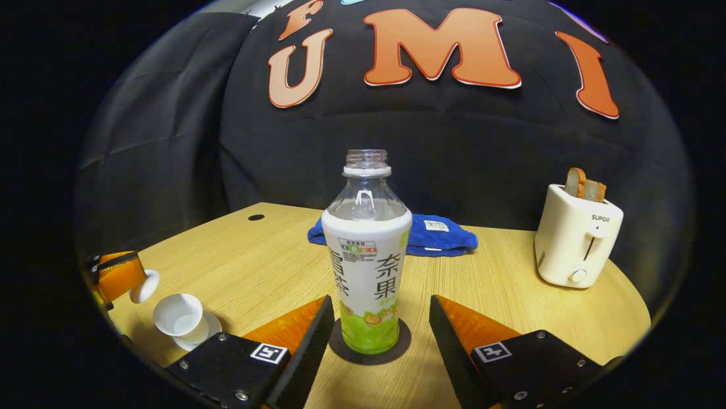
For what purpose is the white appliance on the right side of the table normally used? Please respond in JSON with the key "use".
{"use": "toasting slices of bread"}
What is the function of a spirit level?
A spirit level shows whether a surface is perfectly horizontal or vertical.
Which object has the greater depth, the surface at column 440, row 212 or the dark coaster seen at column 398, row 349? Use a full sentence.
Ranking the surface at column 440, row 212 and the dark coaster seen at column 398, row 349 by depth, the farther comes out as the surface at column 440, row 212.
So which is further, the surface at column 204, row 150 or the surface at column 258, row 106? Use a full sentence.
Of the surface at column 204, row 150 and the surface at column 258, row 106, the camera is farther from the surface at column 204, row 150.
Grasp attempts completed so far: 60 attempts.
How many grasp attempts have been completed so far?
60 attempts
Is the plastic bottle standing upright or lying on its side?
Standing upright
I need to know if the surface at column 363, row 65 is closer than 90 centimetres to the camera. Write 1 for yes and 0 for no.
1
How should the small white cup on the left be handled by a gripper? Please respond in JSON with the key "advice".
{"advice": "Grip it gently and lift it slowly, as it may be fragile."}
